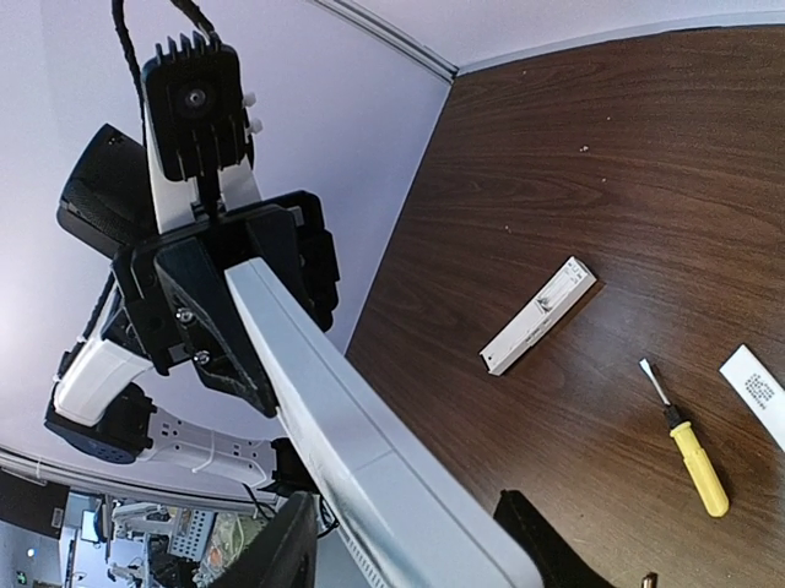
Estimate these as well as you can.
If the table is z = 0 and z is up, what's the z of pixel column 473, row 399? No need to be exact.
0in
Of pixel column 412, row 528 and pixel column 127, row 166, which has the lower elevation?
pixel column 412, row 528
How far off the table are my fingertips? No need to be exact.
12in
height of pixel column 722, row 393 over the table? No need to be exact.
0in
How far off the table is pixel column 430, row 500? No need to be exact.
12in
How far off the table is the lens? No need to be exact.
14in
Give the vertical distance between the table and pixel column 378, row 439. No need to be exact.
12in
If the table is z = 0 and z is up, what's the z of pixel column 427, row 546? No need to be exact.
12in
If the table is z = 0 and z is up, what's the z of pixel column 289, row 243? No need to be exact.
12in
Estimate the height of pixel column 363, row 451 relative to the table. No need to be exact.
13in
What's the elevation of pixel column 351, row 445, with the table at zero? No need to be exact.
13in
